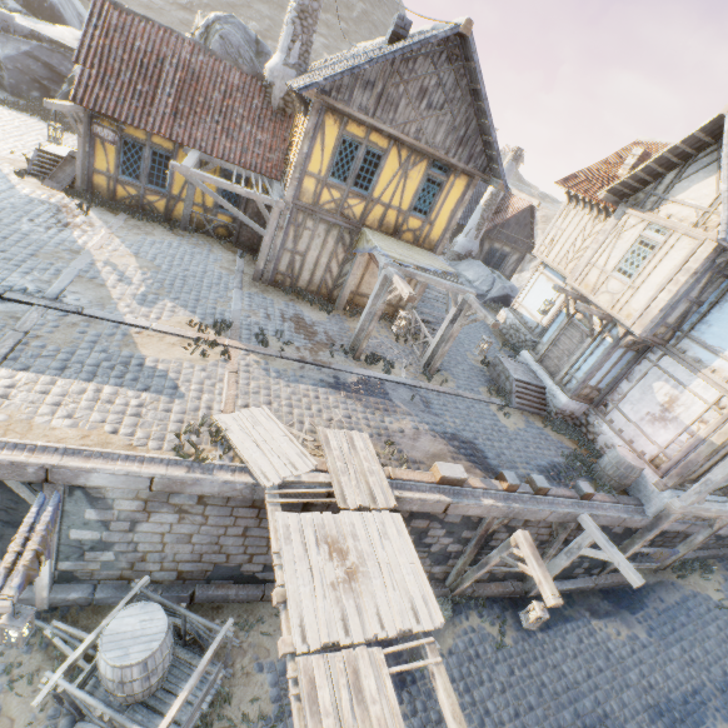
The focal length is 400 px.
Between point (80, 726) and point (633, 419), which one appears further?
point (633, 419)

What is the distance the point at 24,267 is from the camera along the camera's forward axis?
954 cm

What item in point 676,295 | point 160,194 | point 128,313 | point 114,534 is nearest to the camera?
point 114,534

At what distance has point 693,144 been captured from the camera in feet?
39.1

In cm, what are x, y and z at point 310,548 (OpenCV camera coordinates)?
(-85, 292, 633)

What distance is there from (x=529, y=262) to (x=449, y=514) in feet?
193

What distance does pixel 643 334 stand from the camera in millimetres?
12272

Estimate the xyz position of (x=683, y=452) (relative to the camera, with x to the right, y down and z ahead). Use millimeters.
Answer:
(9076, 2509, 11506)

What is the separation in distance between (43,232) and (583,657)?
62.1ft

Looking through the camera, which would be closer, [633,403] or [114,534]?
[114,534]

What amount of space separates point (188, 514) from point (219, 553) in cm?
124

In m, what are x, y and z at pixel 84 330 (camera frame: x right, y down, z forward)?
(-6.08, -0.72, 8.61)

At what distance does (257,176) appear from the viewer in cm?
1456

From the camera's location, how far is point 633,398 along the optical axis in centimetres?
1310

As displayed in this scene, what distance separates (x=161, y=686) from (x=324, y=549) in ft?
11.2

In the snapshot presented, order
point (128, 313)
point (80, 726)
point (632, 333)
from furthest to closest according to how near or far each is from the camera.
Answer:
point (632, 333) > point (128, 313) > point (80, 726)

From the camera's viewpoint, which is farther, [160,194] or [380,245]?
[160,194]

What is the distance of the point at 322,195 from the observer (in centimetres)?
1279

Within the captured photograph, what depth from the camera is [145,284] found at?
11052mm

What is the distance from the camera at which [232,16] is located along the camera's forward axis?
20.2m

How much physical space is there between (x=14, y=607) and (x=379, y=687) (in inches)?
186

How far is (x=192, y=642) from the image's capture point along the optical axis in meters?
7.70

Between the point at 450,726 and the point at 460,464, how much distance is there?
497cm
